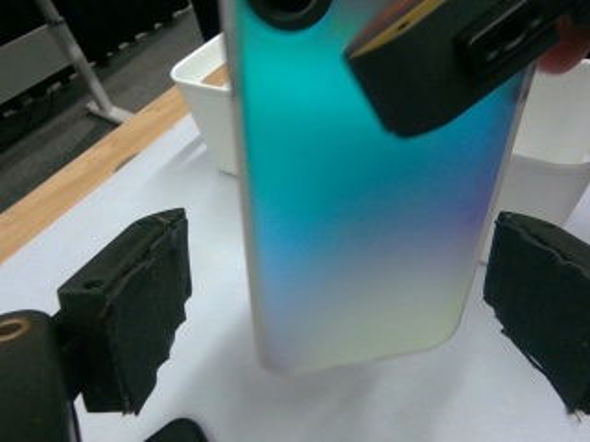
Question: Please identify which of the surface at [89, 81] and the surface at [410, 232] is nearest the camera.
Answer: surface at [410, 232]

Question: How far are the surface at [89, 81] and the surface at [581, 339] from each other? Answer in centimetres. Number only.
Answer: 181.6

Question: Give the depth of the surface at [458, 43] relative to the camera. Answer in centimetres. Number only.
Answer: 6.6

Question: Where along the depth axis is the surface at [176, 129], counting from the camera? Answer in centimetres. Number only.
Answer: 41.7

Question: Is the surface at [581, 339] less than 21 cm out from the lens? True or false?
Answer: true

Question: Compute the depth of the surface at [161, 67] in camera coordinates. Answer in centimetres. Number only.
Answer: 195.5

